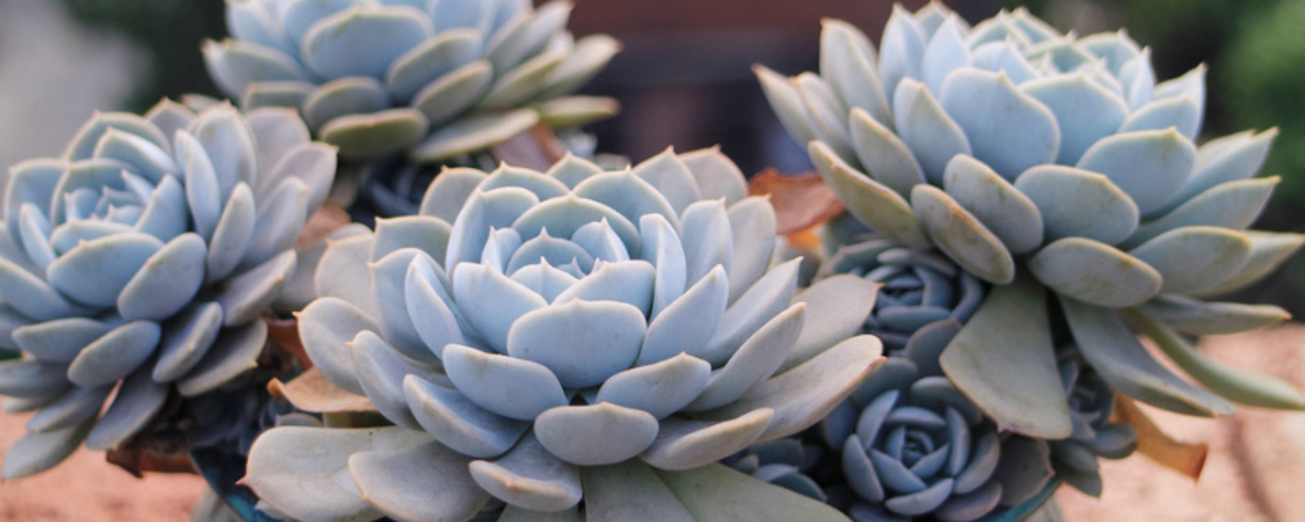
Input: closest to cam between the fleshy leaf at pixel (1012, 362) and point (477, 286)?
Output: point (477, 286)
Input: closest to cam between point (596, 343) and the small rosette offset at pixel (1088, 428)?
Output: point (596, 343)
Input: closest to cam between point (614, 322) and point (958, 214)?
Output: point (614, 322)
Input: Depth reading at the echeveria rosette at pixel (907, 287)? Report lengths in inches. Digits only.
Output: 14.1
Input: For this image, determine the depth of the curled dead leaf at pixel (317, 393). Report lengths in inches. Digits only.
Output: 12.9
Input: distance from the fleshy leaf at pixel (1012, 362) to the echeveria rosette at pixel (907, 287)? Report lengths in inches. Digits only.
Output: 1.3
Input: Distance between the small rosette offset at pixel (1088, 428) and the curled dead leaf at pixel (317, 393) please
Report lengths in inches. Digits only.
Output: 7.3
